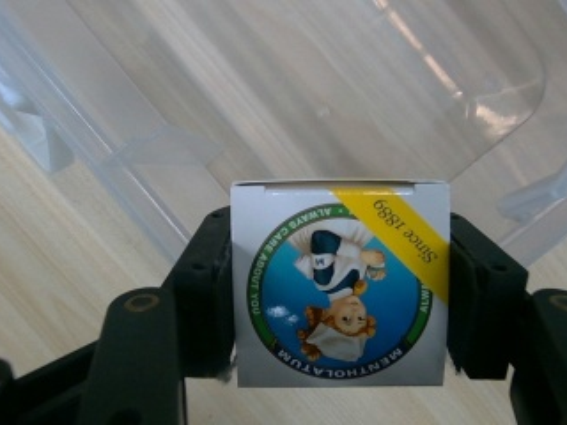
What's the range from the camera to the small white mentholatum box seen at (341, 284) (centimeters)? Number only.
8.1
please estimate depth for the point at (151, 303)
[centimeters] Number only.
6.9
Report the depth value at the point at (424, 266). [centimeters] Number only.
8.1
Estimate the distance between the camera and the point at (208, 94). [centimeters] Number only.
20.6
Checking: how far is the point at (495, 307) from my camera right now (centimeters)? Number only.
7.0
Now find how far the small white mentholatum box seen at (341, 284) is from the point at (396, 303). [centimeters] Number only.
1.2
